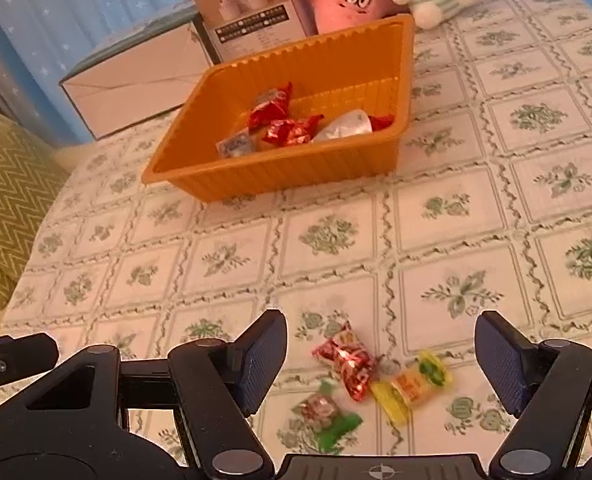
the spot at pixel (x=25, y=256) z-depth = 122 cm.
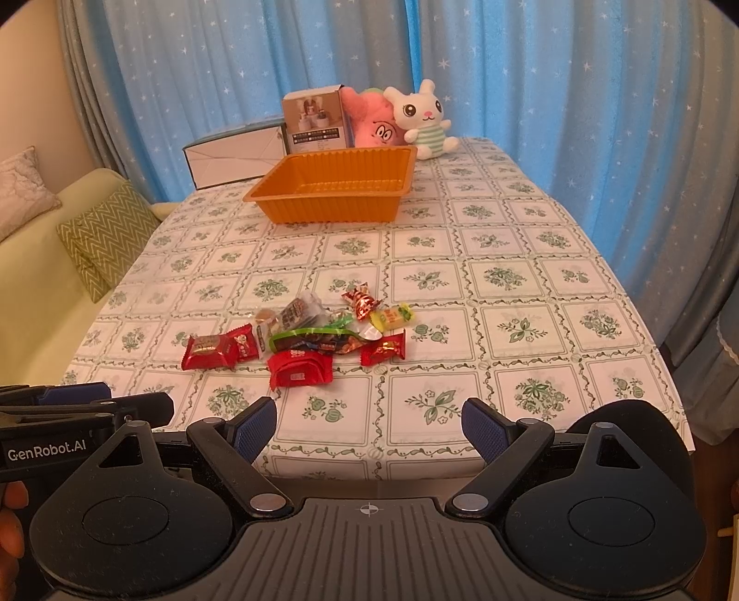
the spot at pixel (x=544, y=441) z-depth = 8 cm.
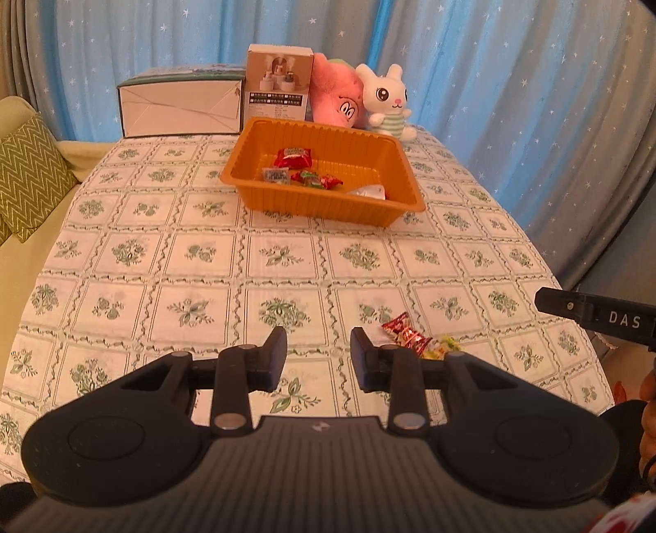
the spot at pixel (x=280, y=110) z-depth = 59 cm.
